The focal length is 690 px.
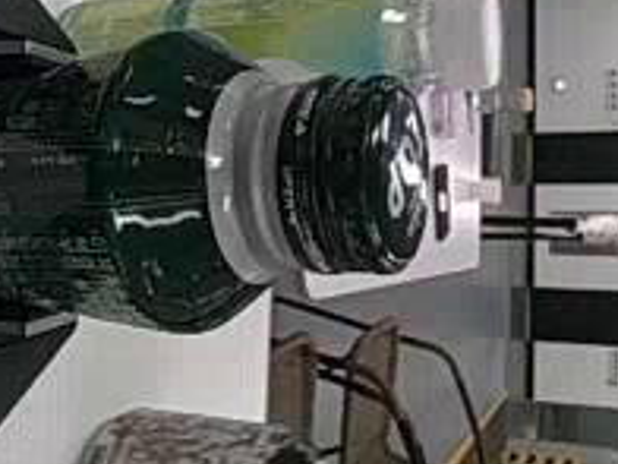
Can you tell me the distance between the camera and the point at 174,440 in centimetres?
30.5

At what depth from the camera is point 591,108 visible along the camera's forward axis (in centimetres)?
904.6

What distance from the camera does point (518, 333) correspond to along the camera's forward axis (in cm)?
937.3

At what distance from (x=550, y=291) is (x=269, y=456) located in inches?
379.48

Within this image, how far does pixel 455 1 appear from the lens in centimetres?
23.2

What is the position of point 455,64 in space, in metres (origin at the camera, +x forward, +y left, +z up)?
(0.236, -0.052, 0.059)

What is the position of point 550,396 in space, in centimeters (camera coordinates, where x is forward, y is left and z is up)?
(925.7, -328.6, -222.3)

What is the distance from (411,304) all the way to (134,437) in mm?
4890

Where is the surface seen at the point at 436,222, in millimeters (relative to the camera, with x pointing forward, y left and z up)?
(1396, -264, 21)

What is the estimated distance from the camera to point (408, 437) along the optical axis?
151.1 centimetres

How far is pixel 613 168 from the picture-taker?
8.949 m

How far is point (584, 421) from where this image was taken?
9.052 meters

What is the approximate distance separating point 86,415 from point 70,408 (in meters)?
0.012

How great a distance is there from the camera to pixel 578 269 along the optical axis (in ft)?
30.050

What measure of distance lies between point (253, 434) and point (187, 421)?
0.035m

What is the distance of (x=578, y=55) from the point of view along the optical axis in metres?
9.117
